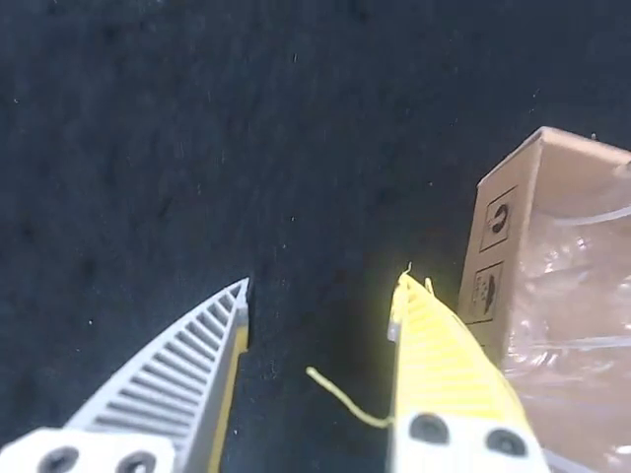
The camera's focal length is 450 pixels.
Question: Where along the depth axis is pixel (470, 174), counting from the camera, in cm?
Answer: 20.9

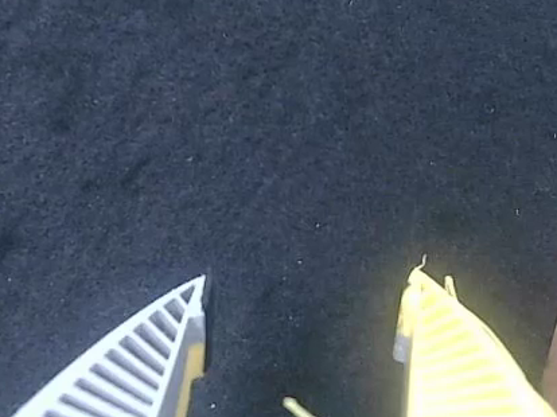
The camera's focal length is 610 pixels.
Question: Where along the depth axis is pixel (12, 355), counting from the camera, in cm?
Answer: 15.8

